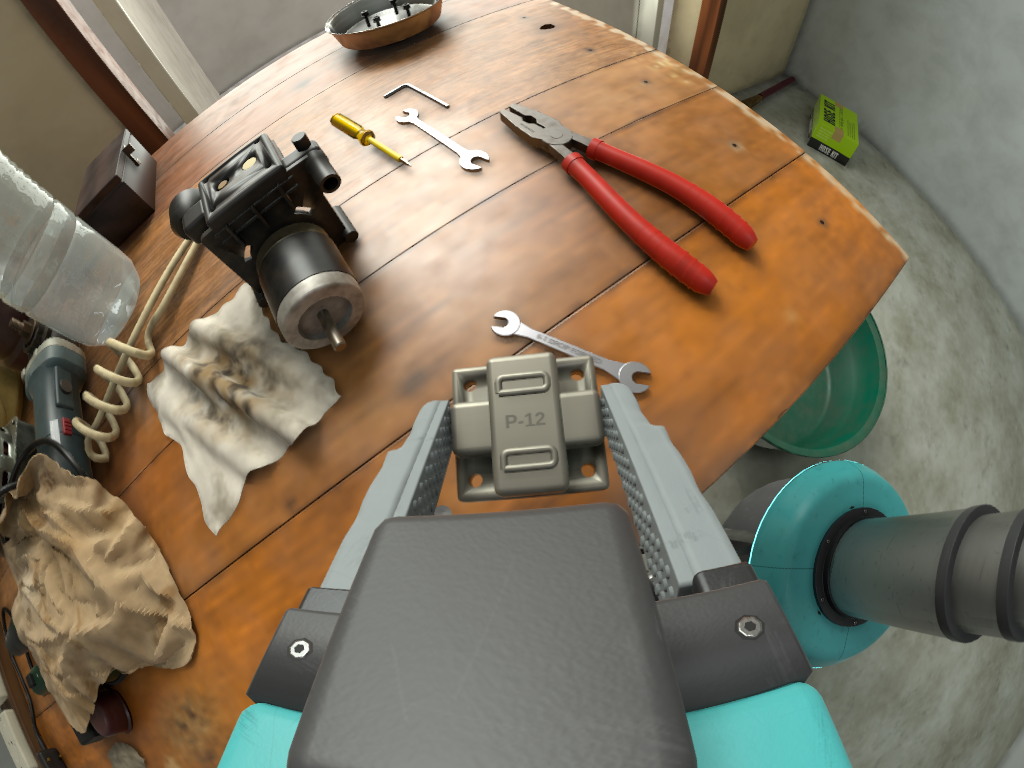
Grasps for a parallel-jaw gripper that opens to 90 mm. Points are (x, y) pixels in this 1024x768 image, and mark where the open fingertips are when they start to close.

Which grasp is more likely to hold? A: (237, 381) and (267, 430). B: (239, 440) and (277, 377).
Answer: B

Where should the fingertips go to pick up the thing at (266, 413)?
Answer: [[229, 423], [254, 376]]

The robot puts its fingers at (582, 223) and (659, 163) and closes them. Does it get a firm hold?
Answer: Yes

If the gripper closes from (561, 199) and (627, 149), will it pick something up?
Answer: Yes

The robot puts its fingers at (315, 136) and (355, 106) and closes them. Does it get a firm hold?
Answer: No

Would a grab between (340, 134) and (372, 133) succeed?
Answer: No

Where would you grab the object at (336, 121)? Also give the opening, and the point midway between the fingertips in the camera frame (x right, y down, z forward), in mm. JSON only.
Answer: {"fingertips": [[353, 153], [384, 130]], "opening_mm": 36, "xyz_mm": [-124, -210, 320]}

